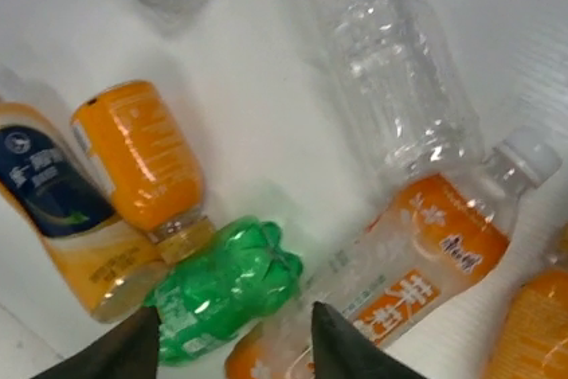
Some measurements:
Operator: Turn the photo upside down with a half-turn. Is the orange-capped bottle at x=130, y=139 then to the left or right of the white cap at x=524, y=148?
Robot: right
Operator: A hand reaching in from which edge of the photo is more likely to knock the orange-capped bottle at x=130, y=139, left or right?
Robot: left
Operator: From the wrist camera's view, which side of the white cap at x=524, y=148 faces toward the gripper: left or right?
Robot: left
